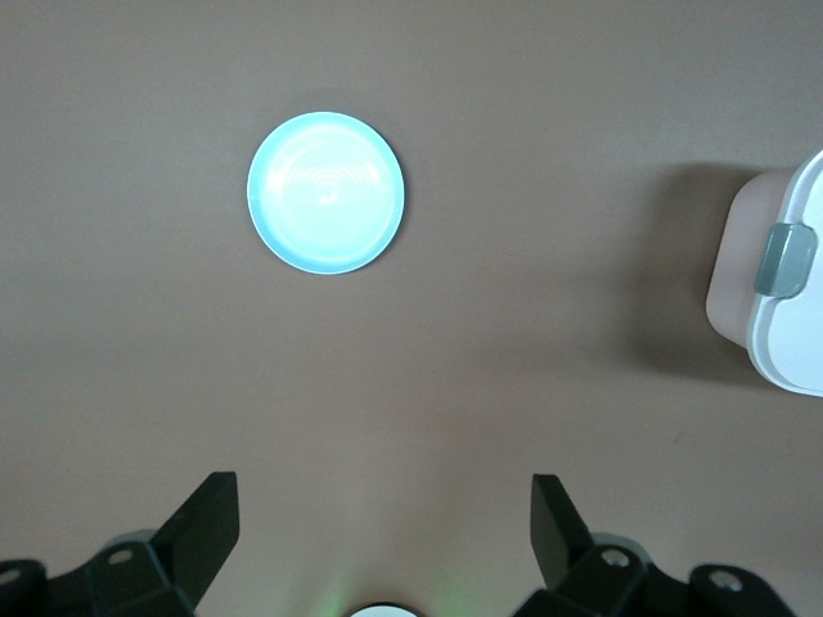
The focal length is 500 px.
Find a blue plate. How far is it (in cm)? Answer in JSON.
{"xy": [328, 193], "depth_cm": 58.7}
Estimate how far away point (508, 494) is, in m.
0.662
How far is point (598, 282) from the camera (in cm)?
60.0
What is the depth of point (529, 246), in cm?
59.5
